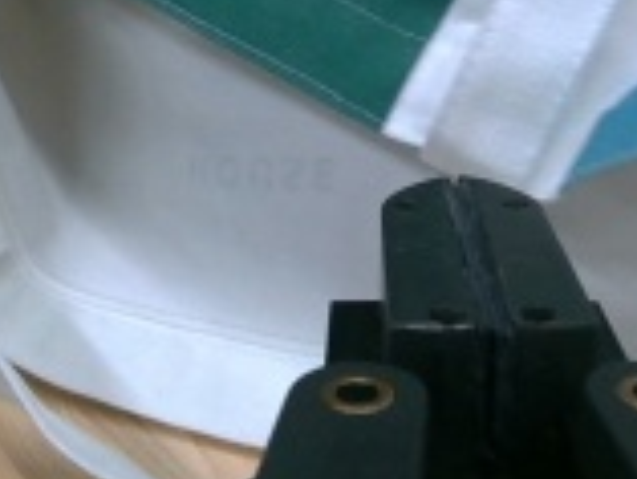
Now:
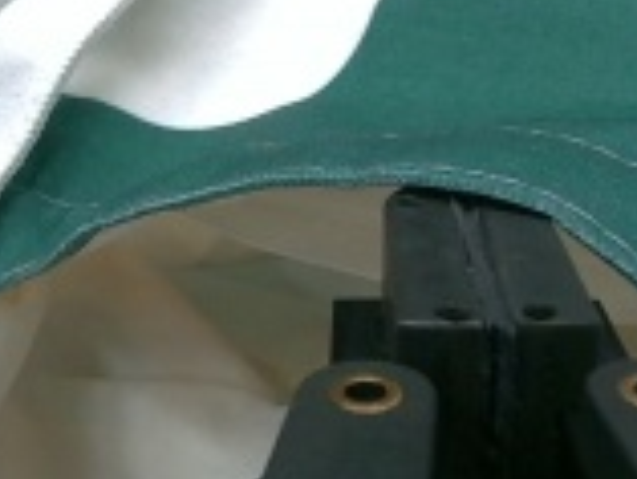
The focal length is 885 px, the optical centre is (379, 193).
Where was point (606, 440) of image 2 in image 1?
on the gripper
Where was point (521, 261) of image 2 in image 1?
on the gripper
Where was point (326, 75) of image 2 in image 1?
out of view
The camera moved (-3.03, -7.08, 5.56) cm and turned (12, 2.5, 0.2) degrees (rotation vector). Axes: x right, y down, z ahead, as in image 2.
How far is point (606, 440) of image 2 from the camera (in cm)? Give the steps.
Same point in image 1: it moves with the camera, so can't triangulate
Estimated depth ~ 6.6 cm
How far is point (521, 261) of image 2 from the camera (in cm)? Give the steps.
Same point in image 1: it moves with the camera, so can't triangulate
Estimated depth ~ 9.0 cm
